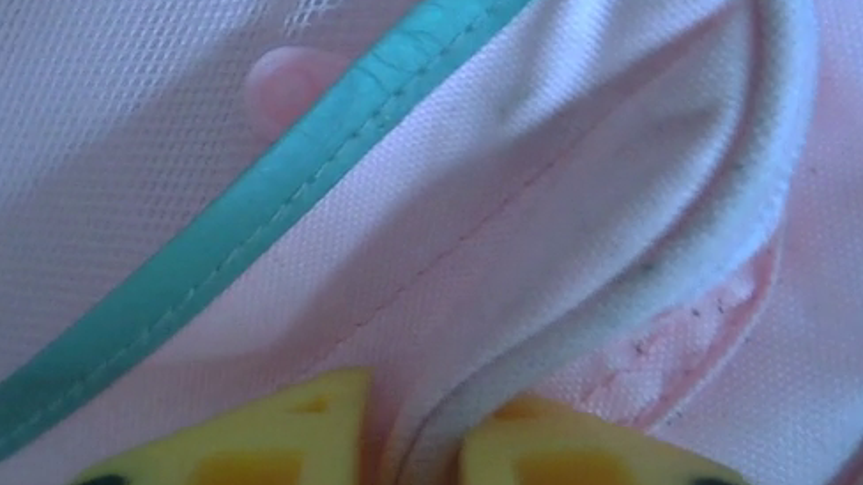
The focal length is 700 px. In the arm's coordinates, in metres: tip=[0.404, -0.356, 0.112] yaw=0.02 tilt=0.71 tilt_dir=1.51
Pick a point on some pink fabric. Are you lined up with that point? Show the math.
Pink fabric: at (580, 91)
Going straight down, the gripper lands at: (410, 402)
Offset right in the image ≈ 0.023 m
Offset up in the image ≈ 0.041 m
Image right, in the arm's axes = (cos(yaw), sin(yaw)) = (cos(0.02), sin(0.02)) = (1.000, 0.020)
Image up, in the arm's axes = (-sin(yaw), cos(yaw)) = (-0.020, 1.000)
Move = offset right × image right + offset up × image up = 0.023 × (1.000, 0.020) + 0.041 × (-0.020, 1.000) = (0.022, 0.041) m
New position = tip + move = (0.404, -0.356) + (0.022, 0.041) = (0.426, -0.315) m
Length of the move = √(0.022² + 0.041²) = 0.047 m
Lined up (within 0.02 m)? 0.047 ≥ 0.02, so no
